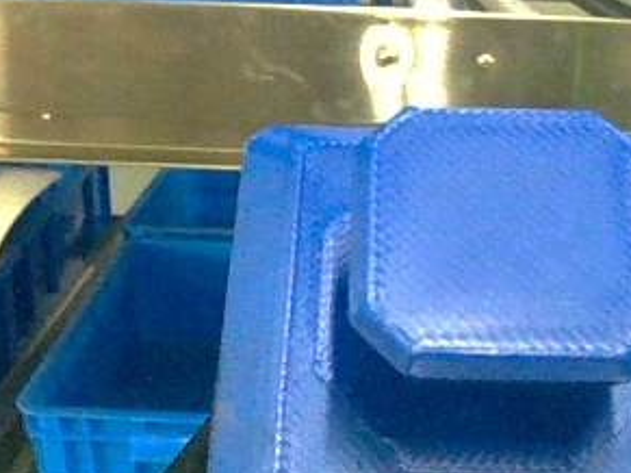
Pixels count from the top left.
Checking: how far is the spot at pixel (x=512, y=374) from the spot at pixel (x=330, y=252) (centimeters)? Tell me briefly. roughly 2 centimetres
Would the shelf rail at pixel (x=102, y=61) be more than 100 centimetres from the camera in this shot? Answer yes or no. no
Give the depth of the spot at pixel (x=183, y=122) relative to the camera. In centimeters, please. Tell me briefly. It's 52 centimetres away.
Straight-line distance, the shelf rail at pixel (x=102, y=61) to the spot at pixel (x=183, y=122) (centimeters)? Tell me briefly. 6 centimetres
What's the depth of the spot at pixel (x=488, y=189) in this frame (centimeters)? Tell me briefly. Its depth is about 7 centimetres.
In three-dimensional space, how far apart are the spot at pixel (x=324, y=252) and the spot at pixel (x=549, y=291) (centimeters)? Tell me briefly. They're about 2 centimetres apart.
